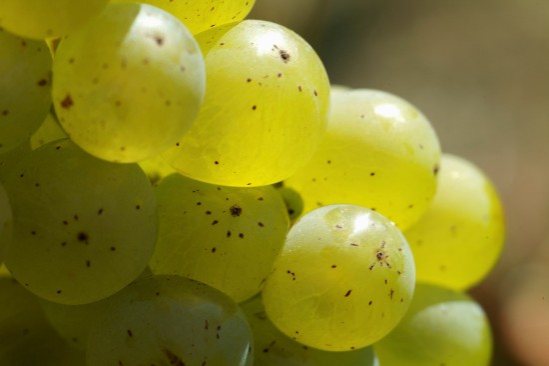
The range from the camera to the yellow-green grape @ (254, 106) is 107 millimeters.
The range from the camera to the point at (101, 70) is 99 millimeters.
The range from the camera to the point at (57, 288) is 104 millimeters.
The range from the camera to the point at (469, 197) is 136 millimeters.
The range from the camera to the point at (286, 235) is 114 millimeters.
